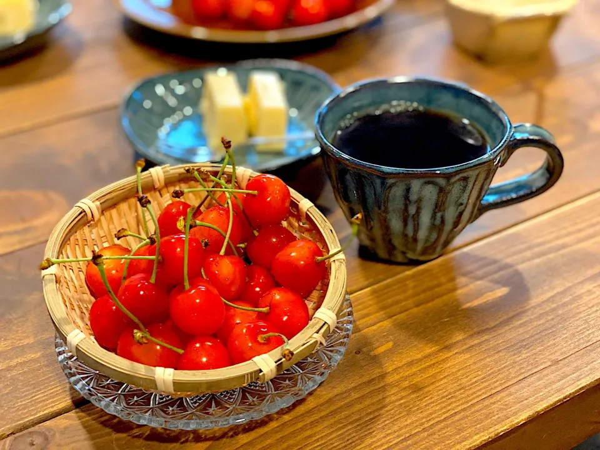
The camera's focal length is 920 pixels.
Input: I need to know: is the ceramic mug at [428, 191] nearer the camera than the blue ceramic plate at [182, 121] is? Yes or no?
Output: yes
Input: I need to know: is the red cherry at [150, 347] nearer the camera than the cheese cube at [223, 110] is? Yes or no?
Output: yes
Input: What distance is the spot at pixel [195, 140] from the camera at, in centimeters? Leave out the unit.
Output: 58.3
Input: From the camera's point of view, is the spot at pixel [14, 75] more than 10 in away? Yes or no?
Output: yes
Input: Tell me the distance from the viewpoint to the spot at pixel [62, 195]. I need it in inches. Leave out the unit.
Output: 20.6
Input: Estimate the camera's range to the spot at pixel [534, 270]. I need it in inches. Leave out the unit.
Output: 18.6
